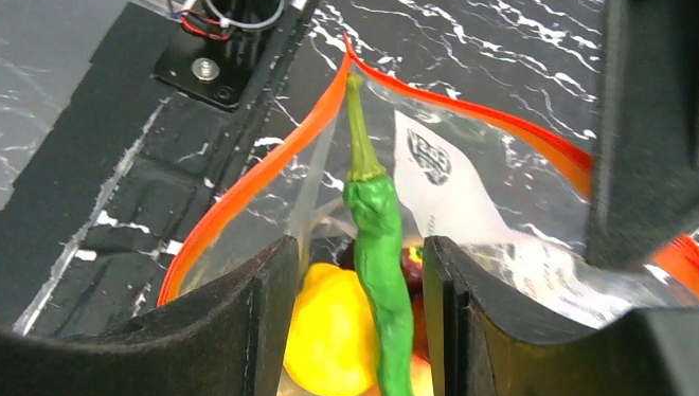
<question>Camera-to-spot at pixel (x=321, y=248) range?</question>
<answer>36.4 centimeters</answer>
<question>What is the distance between the camera and the spot at pixel (x=522, y=3)?</question>
<answer>51.9 centimeters</answer>
<question>distance camera the spot at pixel (x=3, y=336)</question>
<answer>3.8 centimeters</answer>
<question>How far back from the lens is the spot at pixel (x=537, y=23)?</question>
<answer>51.6 centimeters</answer>
